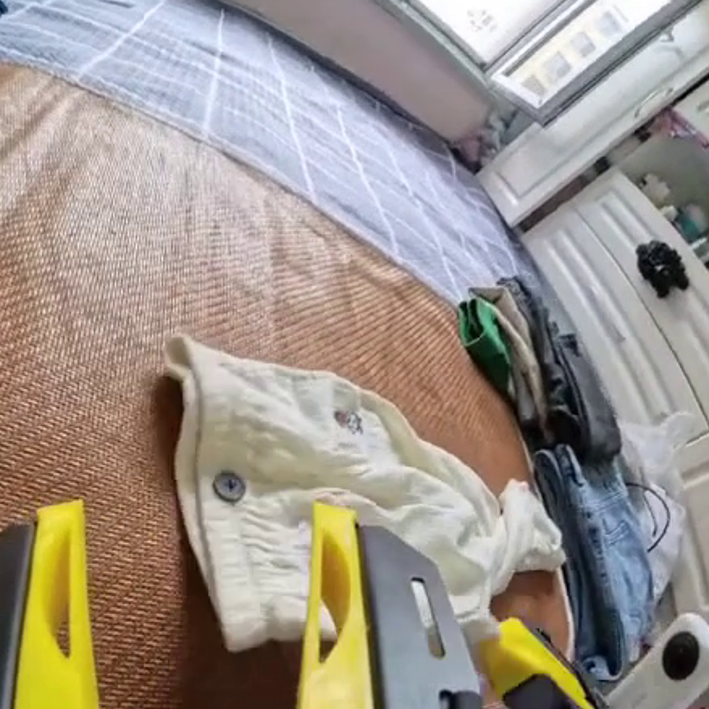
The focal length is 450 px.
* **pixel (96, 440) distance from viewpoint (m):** 0.50
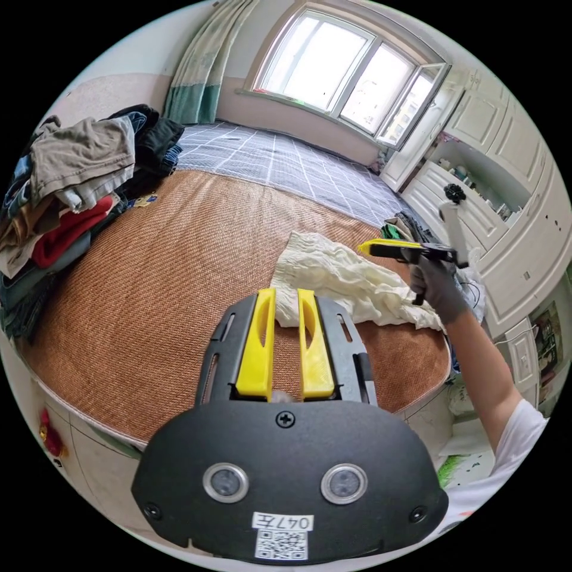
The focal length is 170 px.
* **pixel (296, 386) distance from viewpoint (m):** 0.45
